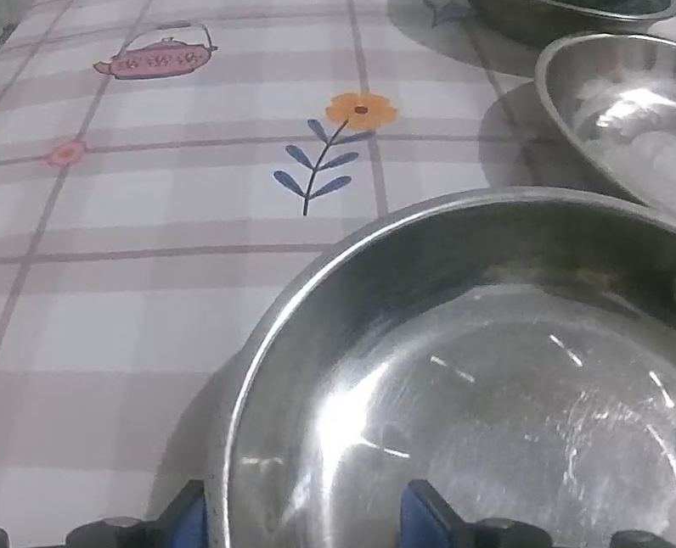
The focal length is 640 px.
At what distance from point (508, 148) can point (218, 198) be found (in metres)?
0.141

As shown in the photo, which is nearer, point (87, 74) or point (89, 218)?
point (89, 218)

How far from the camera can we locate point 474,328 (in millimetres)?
197

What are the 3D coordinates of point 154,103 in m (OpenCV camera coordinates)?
(-0.098, -0.094, 0.325)

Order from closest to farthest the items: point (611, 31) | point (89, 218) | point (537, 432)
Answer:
1. point (537, 432)
2. point (89, 218)
3. point (611, 31)

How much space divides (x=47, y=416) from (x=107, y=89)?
0.710 feet

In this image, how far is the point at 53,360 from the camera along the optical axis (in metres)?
0.206

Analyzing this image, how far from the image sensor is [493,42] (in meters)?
0.379

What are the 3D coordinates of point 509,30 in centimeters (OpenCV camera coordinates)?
(11.0, -15.8, 37.6)

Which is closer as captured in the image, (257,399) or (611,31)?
(257,399)

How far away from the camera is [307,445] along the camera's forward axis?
0.167 meters

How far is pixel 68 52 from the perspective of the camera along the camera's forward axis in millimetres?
377

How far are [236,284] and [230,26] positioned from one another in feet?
0.761

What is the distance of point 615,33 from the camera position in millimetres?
337

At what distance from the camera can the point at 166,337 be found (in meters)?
0.215

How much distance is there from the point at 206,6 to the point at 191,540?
39.1 cm

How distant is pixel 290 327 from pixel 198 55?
0.831ft

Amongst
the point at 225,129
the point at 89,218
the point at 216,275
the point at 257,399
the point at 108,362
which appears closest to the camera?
the point at 257,399

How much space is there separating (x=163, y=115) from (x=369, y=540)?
24.3cm

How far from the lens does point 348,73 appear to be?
0.345 meters

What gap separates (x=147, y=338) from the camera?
8.46 inches

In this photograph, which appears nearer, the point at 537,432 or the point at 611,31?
the point at 537,432

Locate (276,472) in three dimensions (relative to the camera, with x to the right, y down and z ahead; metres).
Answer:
(-0.016, 0.051, 0.157)
